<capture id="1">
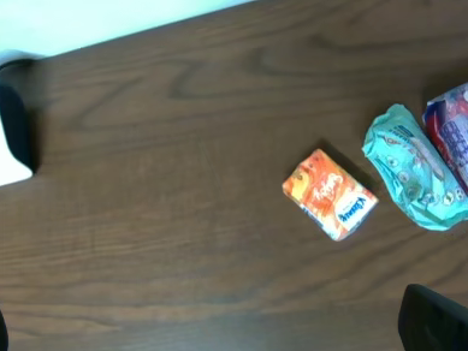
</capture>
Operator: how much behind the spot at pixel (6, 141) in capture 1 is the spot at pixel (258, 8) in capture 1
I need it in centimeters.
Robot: It's 6.2 cm farther away.
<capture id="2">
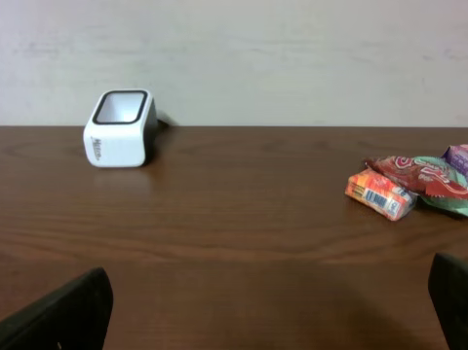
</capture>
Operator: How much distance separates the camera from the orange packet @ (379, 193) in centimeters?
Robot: The camera is 36.4 cm from the orange packet @ (379, 193).
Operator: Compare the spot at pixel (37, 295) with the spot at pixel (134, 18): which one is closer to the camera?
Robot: It looks like the spot at pixel (37, 295) is nearer.
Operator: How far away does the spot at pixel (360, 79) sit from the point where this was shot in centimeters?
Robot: The depth is 55.9 cm.
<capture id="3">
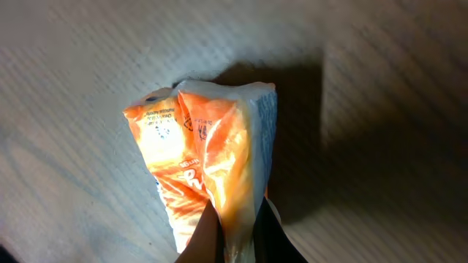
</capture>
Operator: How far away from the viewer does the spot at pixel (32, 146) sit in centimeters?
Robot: 15.8 cm from the camera.
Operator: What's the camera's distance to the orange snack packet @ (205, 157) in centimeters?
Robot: The camera is 7.0 cm from the orange snack packet @ (205, 157).
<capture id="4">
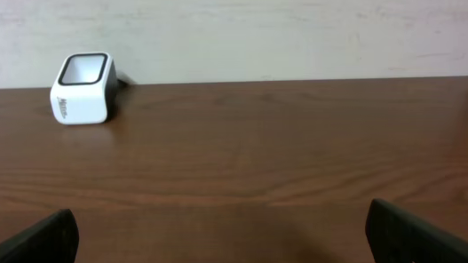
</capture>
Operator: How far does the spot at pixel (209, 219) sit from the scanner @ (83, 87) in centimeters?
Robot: Best guess: 30.5 cm.
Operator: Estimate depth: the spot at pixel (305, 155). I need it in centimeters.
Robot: Somewhere near 40.5 cm.
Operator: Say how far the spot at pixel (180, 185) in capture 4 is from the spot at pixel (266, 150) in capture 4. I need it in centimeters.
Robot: About 13.3 cm apart.
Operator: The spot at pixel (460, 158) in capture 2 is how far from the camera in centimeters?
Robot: Estimated at 38.2 cm.
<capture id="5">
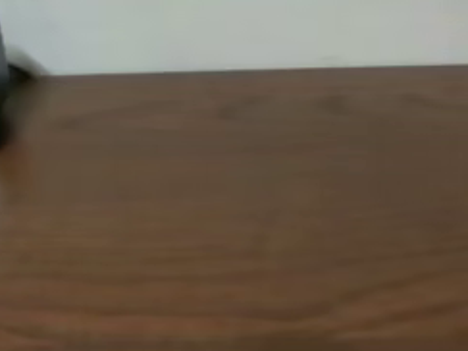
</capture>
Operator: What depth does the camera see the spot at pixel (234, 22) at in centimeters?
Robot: The depth is 59.8 cm.
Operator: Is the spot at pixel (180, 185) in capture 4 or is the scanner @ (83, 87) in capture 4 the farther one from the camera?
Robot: The scanner @ (83, 87) in capture 4.
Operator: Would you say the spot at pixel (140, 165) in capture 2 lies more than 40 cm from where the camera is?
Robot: yes
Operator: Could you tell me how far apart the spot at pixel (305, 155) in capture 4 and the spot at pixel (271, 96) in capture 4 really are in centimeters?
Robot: roughly 18.9 cm
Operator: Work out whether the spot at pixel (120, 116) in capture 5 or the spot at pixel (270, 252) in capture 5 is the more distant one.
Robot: That's the spot at pixel (120, 116) in capture 5.
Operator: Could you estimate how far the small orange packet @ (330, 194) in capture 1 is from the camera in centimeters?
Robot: Maybe 37.2 cm.
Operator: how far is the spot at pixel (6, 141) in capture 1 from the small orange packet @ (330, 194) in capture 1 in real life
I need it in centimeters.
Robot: It's about 34.6 cm.
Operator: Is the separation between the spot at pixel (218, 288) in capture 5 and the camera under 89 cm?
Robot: yes
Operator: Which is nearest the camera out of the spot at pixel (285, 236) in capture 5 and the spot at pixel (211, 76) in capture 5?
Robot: That's the spot at pixel (285, 236) in capture 5.
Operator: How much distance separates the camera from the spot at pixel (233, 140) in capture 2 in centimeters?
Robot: The spot at pixel (233, 140) in capture 2 sits about 57.3 cm away.
